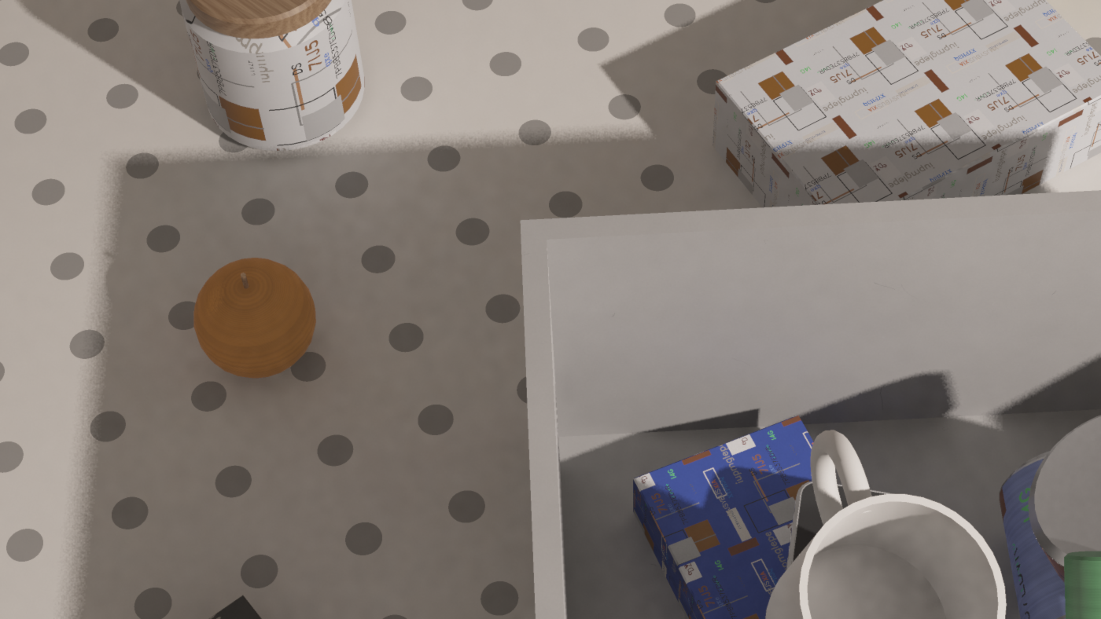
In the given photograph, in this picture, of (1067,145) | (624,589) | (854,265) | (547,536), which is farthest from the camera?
(1067,145)

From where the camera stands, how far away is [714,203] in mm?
1104

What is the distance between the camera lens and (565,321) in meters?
0.939

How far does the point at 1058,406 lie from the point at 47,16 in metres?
0.603

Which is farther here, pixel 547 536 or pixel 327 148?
pixel 327 148

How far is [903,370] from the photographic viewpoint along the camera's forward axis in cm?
98.6

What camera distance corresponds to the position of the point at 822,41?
1.091 metres

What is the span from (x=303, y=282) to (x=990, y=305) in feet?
1.101

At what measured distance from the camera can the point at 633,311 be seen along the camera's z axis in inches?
36.80

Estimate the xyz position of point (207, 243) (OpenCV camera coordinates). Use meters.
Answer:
(-0.181, -0.035, 1.101)

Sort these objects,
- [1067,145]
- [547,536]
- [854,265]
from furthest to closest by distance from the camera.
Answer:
[1067,145]
[854,265]
[547,536]

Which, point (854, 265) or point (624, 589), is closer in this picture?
point (854, 265)

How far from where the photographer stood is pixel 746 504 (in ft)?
3.155

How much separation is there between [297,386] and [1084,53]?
1.441 ft

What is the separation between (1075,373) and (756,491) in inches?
6.56

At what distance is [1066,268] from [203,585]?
42.6cm

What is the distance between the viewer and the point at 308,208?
1.112 m

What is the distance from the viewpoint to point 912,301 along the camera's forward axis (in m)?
0.937

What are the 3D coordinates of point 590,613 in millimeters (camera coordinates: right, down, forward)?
(19, 142, 972)

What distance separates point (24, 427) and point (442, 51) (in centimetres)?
31.4

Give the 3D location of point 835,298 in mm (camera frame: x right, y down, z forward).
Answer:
(127, -5, 932)

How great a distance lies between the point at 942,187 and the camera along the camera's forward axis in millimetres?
1046
